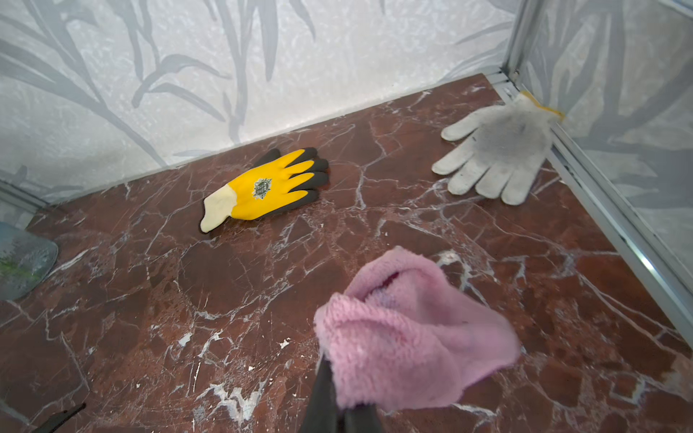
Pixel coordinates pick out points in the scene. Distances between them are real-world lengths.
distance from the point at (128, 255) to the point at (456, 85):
27.6 in
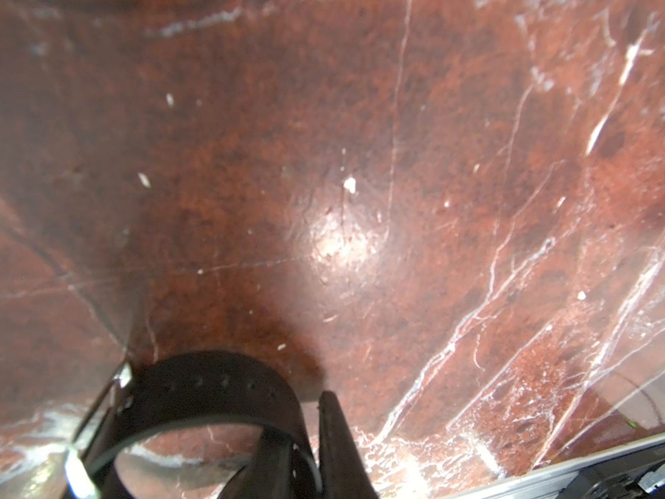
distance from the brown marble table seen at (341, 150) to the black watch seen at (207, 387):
2.5 in
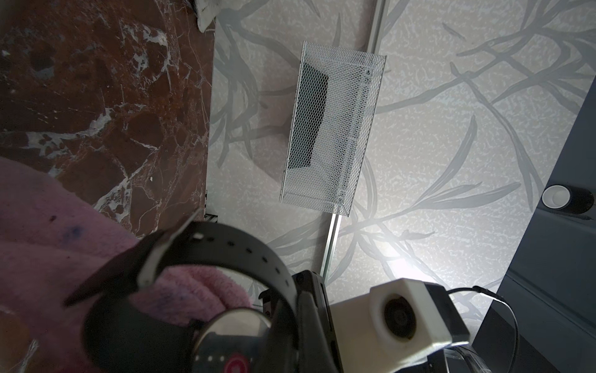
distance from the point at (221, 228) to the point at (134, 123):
11.9 in
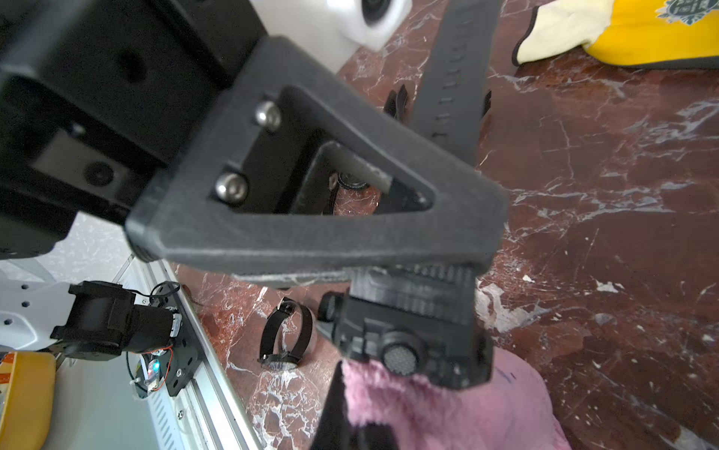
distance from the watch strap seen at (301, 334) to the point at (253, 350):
3.9 in
